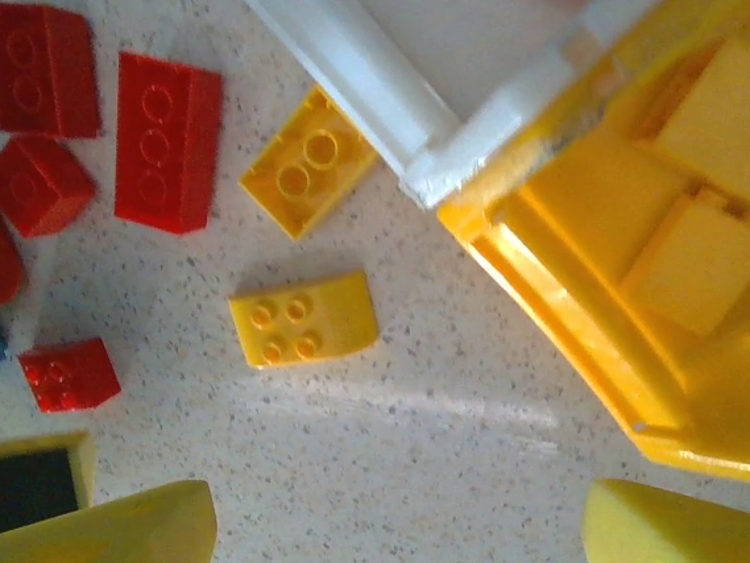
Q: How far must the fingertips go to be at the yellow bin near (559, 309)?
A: Approx. 0.10 m.
